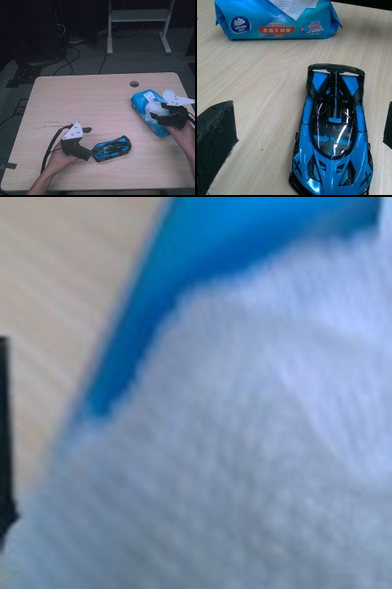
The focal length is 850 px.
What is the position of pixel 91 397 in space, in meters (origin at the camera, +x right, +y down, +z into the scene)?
(-0.020, 0.001, 0.161)

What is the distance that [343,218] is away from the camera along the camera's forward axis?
16.3cm

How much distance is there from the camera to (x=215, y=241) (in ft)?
0.549

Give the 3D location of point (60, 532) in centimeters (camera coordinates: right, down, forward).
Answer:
(-2.0, 2.0, 12.4)

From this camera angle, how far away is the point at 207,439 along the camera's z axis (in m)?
0.124

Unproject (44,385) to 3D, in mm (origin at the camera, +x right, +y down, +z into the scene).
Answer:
(-39, -2, 216)

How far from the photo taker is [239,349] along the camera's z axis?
5.17 inches

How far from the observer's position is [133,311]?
16.9cm

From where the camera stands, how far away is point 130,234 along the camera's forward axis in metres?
0.253

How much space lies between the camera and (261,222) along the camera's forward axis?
16.6cm

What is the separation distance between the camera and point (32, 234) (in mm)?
250

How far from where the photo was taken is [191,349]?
0.447 feet

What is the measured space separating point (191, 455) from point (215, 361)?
0.016 m
